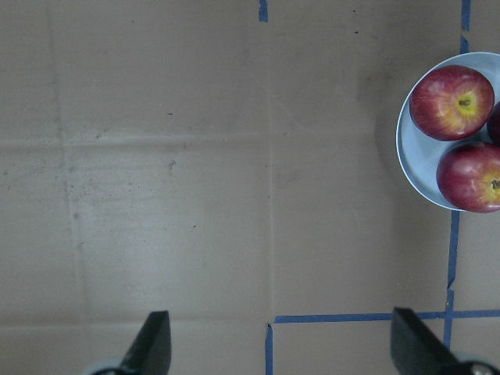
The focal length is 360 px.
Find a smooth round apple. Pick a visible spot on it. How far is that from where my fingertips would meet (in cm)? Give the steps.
Where the fingertips would meet: at (278, 319), depth ≈ 16.0 cm
Smooth round apple: at (451, 101), depth ≈ 36.3 cm
Forward = object depth - fingertip depth = 36.3 - 16.0 = 20.3 cm
Right of the fingertips ≈ 19.0 cm
Down from the fingertips ≈ -14.6 cm
Total distance = sqrt(forward^2 + right^2 + down^2) = sqrt(20.3^2 + 19.0^2 + (-14.6)^2) = 31.4 cm
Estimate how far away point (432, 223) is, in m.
0.456
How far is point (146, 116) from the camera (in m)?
0.436
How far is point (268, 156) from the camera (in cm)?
44.3
